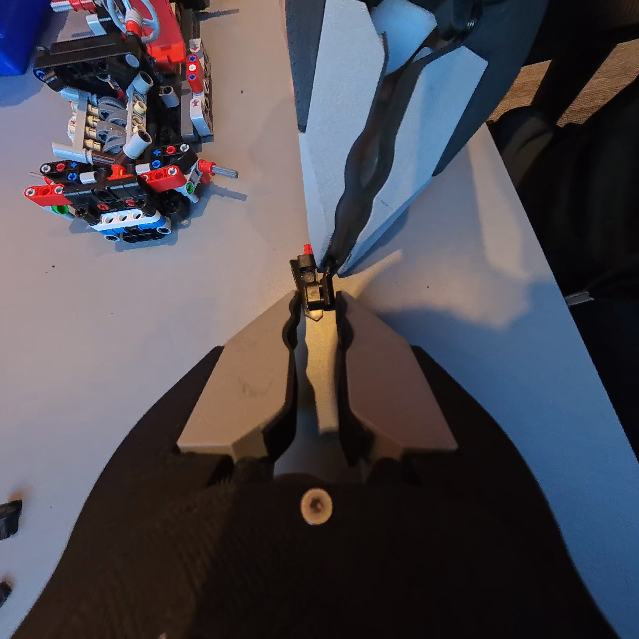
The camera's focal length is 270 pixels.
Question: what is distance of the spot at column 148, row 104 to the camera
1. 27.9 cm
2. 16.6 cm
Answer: 2. 16.6 cm

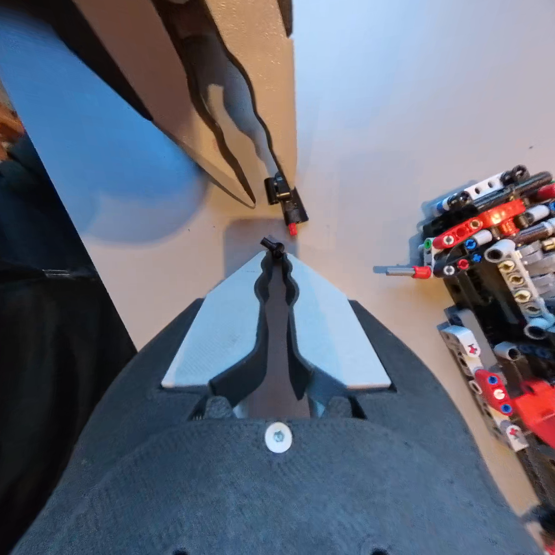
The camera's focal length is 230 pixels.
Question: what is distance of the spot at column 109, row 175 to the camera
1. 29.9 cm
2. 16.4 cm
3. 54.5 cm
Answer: 2. 16.4 cm

